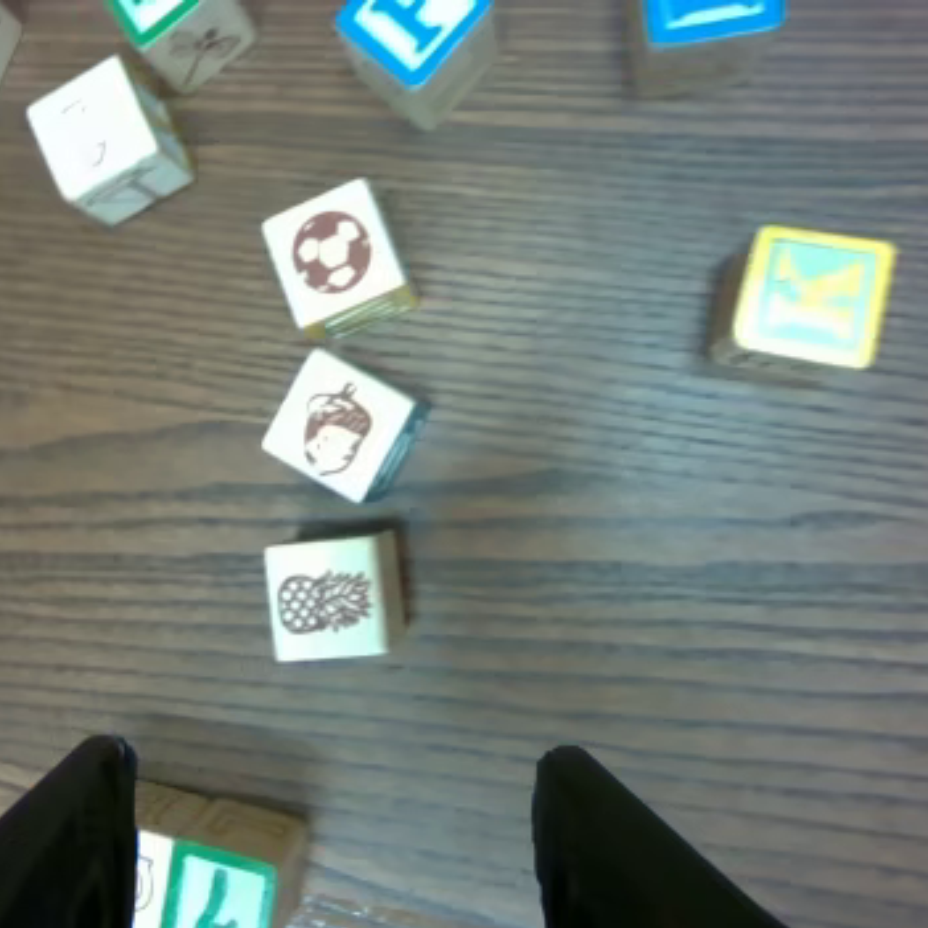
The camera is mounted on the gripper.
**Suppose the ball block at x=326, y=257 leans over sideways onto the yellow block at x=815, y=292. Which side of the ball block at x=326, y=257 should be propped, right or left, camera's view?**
right

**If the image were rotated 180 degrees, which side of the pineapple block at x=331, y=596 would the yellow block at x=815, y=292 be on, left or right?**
left

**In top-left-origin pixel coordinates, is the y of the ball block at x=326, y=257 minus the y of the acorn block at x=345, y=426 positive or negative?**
negative

